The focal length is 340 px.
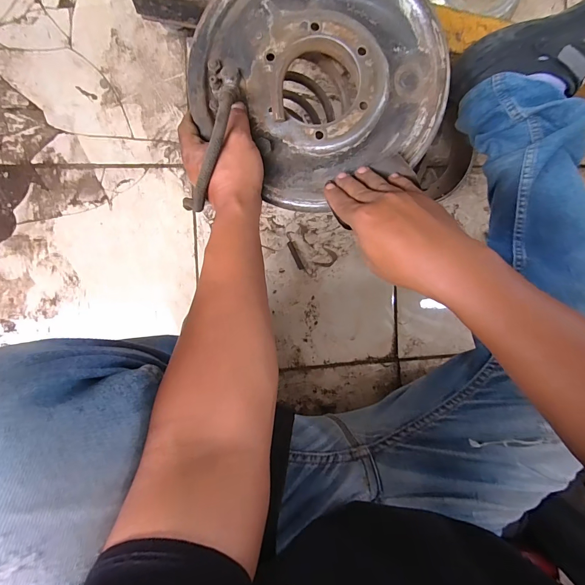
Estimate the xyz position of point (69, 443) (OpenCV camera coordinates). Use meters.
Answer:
(-0.119, 0.079, 0.180)

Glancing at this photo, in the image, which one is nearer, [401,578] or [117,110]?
[401,578]

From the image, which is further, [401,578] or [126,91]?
[126,91]

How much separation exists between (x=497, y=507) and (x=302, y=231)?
19.25 inches

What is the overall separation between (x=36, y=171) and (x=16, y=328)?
28.4 cm

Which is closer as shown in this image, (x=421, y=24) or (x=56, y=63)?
(x=421, y=24)

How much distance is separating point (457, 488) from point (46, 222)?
72.1 cm

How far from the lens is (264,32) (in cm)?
33.8

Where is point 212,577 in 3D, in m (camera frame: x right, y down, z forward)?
(-0.039, 0.138, 0.173)

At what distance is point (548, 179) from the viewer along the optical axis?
43.1cm

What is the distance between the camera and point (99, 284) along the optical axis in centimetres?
61.4

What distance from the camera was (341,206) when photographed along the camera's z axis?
324 millimetres

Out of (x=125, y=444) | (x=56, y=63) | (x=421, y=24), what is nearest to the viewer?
(x=125, y=444)

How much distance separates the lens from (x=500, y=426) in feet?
1.202

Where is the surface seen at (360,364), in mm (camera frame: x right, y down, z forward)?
(141, 147, 723)

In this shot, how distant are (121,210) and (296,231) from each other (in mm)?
330

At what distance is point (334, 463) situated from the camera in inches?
13.91

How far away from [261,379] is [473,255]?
176 millimetres

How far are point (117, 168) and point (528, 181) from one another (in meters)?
0.643

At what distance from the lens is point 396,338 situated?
2.389ft

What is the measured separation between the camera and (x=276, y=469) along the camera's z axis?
0.990ft

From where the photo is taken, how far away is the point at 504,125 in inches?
18.13

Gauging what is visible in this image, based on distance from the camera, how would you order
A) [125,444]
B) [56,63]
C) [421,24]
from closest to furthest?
[125,444] < [421,24] < [56,63]
